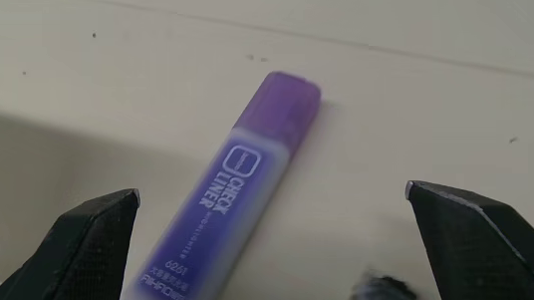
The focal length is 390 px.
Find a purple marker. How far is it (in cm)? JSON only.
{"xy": [226, 213], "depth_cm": 13.6}
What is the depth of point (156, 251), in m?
0.130
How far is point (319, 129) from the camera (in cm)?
18.3
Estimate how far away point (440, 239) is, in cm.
8.6
